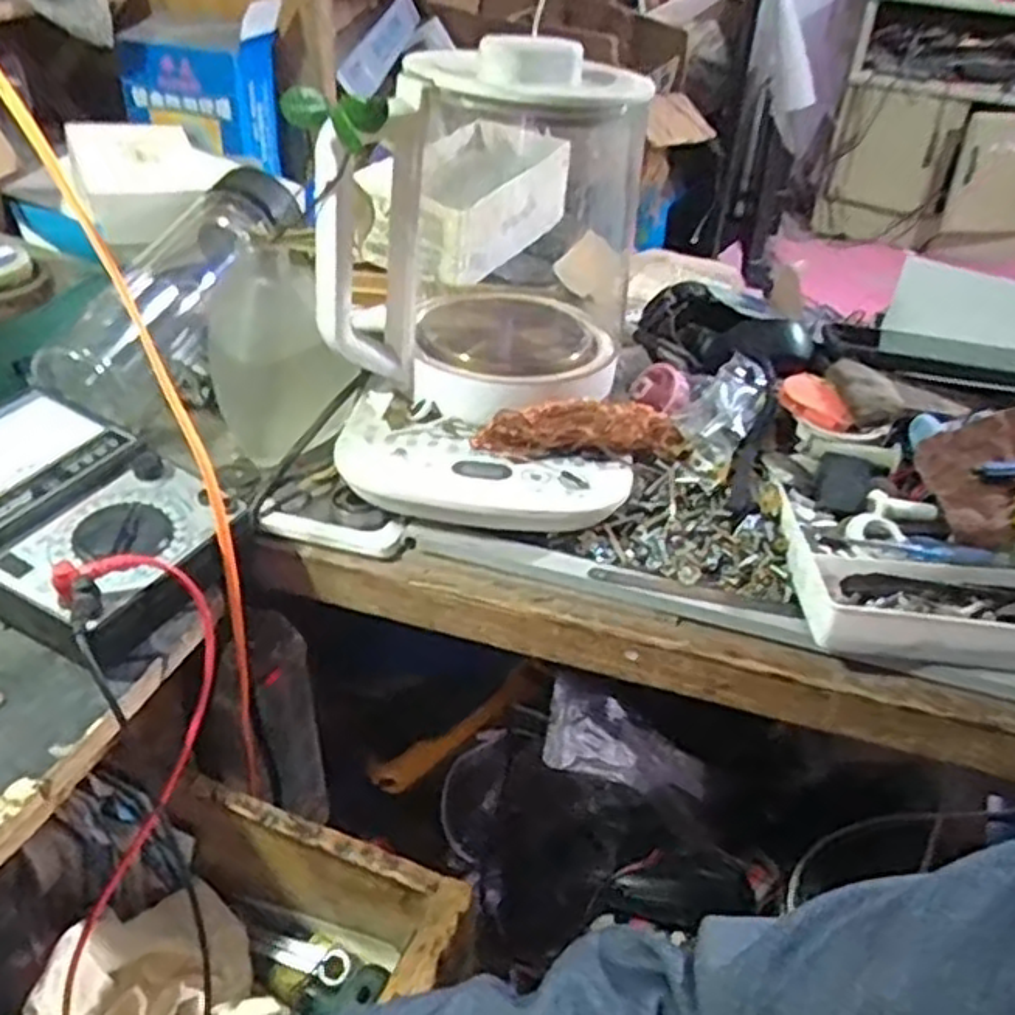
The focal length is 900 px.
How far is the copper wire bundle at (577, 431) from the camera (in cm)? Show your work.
Edges: (472, 437), (682, 435)
True size ≈ 12.1 cm
Size in pixels = sqrt((682 - 472)^2 + (437 - 435)^2) = 210 px
Depth = focal length * true size / size in pixels = 900 * 12.1 / 210 = 51.9 cm
